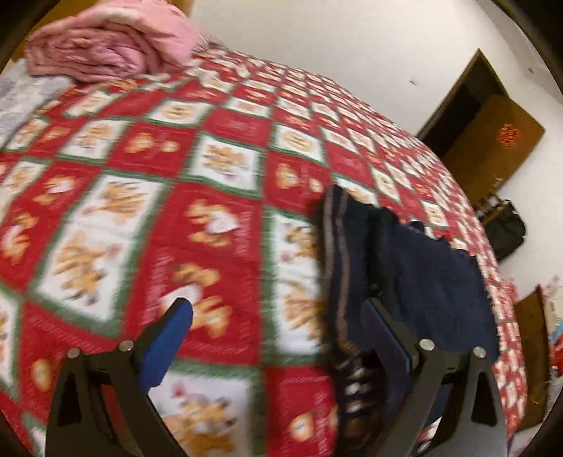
Q: Report the point-to-point distance between the surface at (321, 397) and the surface at (167, 88). Give it in centimeters. Answer in JSON.
A: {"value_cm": 48}
Q: distance camera the surface at (246, 286)
Give it in centimeters. Answer in JSON.
A: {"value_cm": 16}
Q: Need depth of the surface at (115, 143) from the camera. Give it in centimeters. Answer in JSON.
A: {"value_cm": 19}
Q: How far away does the surface at (321, 397) sit from the point where this was shot in centimeters? Answer in JSON.
A: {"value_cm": 13}
Q: If I'm looking through this camera, how far away is the surface at (167, 88) in centimeters? Answer in JSON.
A: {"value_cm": 28}
Q: What is the distance between the camera and the surface at (198, 401) in centimeters? Answer in JSON.
A: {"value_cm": 10}
Q: How far into the scene is the surface at (261, 372), counting from the camera in centimeters? Answer in JSON.
A: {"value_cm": 13}
Q: Could you work out the distance between the surface at (115, 143) and the surface at (121, 180) in centimeters? Answer in JSON.
A: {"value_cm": 7}
